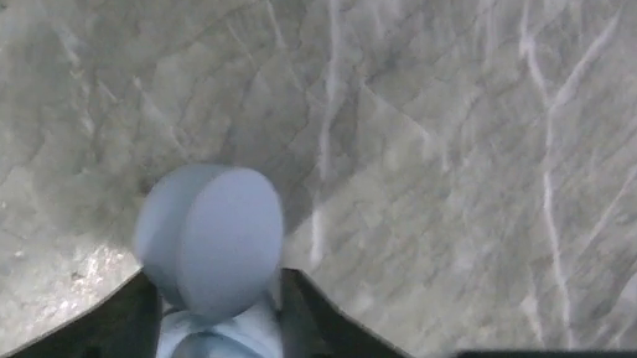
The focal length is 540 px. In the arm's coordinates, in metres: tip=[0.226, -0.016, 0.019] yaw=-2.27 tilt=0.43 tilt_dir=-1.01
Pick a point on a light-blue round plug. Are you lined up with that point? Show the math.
Light-blue round plug: pixel (210, 237)
Going straight down, the gripper lands at: (222, 279)
Offset right in the image: about -0.004 m
Offset up in the image: about 0.020 m
Image right, in the arm's axes = (cos(yaw), sin(yaw)) = (cos(-2.27), sin(-2.27)) = (-0.644, -0.765)
Image up, in the arm's axes = (-sin(yaw), cos(yaw)) = (0.765, -0.644)
Move = offset right * image right + offset up * image up = -0.004 * (-0.644, -0.765) + 0.020 * (0.765, -0.644) = (0.018, -0.010) m
Goal = tip + move = (0.226, -0.016) + (0.018, -0.010) = (0.244, -0.026) m
Distance to move = sqrt(0.018^2 + (-0.010)^2) = 0.021 m
Lined up (within 0.02 m)? 0.021 >= 0.02, so no
